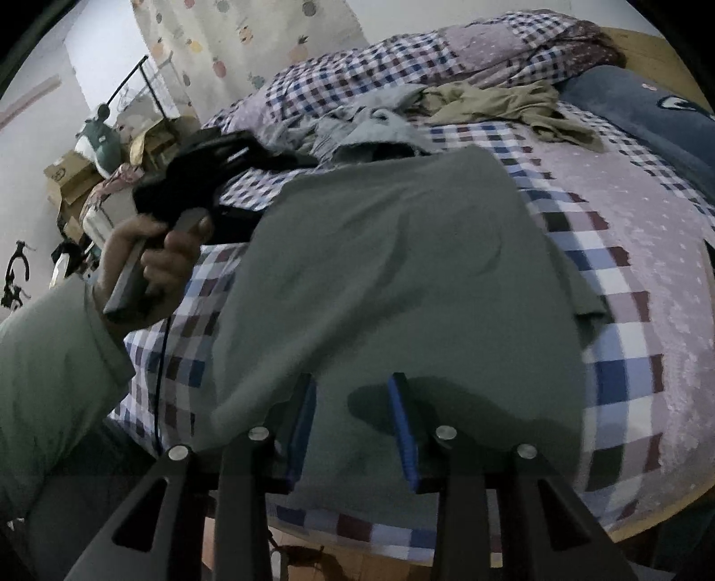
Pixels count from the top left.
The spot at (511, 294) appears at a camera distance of 12.7 cm.
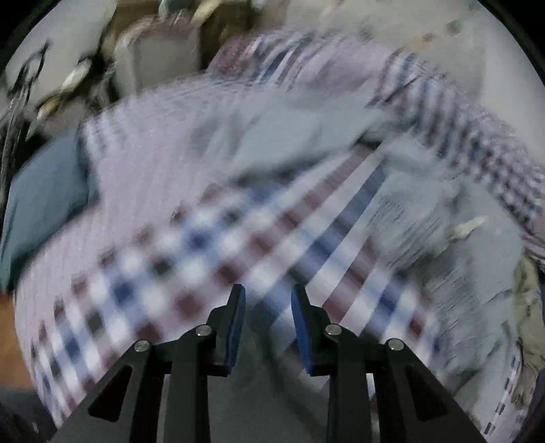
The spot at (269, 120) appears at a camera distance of 36.1 cm.
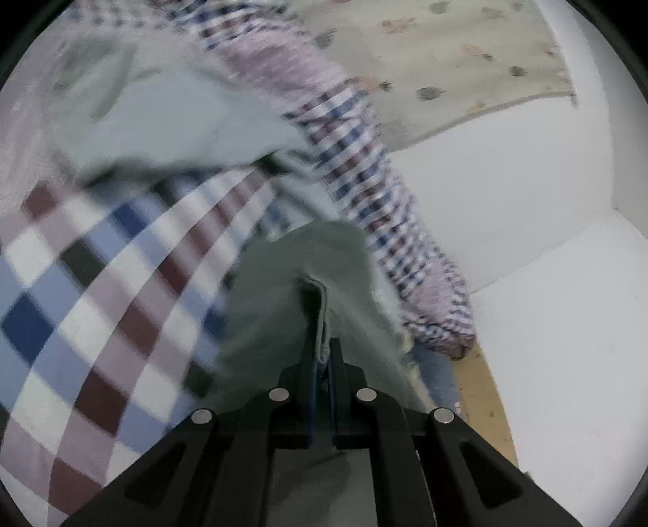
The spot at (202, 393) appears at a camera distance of 12.6 cm.
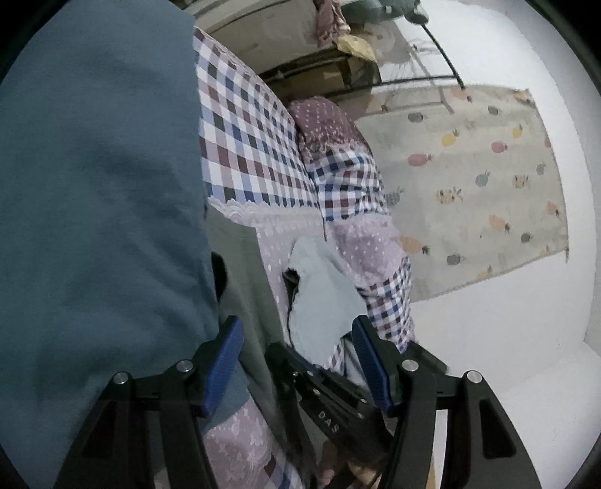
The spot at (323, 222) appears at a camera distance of 61.5 cm.
